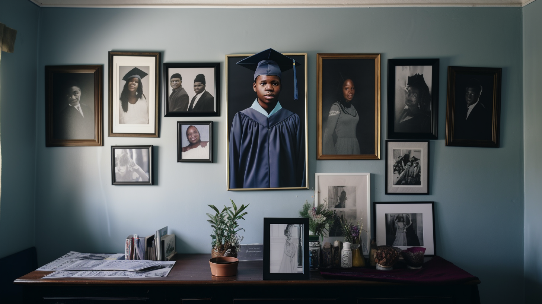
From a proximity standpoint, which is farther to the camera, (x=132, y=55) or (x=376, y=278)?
(x=132, y=55)

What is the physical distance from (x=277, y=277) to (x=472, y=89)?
2.09m

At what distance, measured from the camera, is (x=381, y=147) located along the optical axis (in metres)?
2.48

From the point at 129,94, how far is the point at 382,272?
2298 millimetres

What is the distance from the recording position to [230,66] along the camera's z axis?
97.3 inches

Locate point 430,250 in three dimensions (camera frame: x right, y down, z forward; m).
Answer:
(1.25, 0.77, 2.43)

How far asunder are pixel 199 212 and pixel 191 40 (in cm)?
138

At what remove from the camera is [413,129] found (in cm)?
246

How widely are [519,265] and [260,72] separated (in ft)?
8.33

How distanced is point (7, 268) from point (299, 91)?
2438mm

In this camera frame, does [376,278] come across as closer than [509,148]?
Yes

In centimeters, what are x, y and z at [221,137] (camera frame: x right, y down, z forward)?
(-40, -12, 248)

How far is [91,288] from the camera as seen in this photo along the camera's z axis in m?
1.95

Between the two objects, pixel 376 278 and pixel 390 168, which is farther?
pixel 390 168

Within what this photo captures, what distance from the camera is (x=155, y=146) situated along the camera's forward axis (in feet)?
8.15

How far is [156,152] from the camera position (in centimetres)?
249

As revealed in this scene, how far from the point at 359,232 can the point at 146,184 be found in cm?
167

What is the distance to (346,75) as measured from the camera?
8.09ft

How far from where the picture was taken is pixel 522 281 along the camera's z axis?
8.00 ft

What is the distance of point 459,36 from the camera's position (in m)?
2.49

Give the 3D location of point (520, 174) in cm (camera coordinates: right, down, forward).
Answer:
(199, 18, 248)
